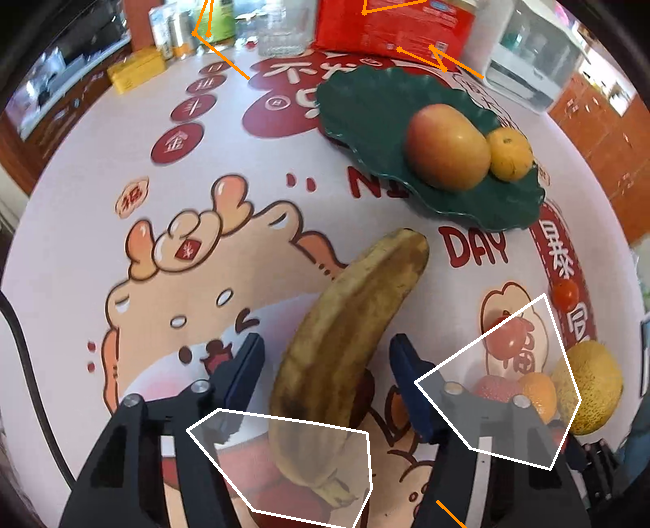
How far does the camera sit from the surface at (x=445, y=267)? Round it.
Approximately 15 cm

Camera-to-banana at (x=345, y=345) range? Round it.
Approximately 10 cm

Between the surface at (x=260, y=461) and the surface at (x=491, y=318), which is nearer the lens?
The surface at (x=260, y=461)

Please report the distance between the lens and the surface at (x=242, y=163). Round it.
Approximately 17 cm

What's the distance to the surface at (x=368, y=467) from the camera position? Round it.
Approximately 10 cm

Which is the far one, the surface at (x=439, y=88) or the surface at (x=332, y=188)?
The surface at (x=439, y=88)

